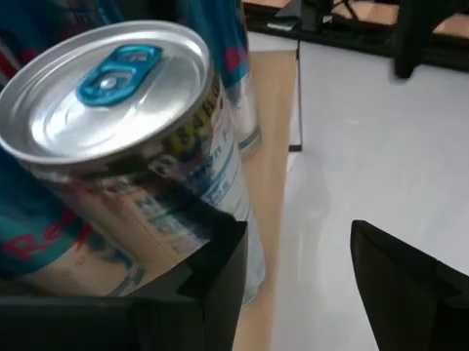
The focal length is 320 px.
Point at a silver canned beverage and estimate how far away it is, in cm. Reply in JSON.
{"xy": [111, 122], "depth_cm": 7.0}
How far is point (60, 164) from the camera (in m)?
0.07
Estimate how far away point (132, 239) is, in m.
0.09
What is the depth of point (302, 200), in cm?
38.1
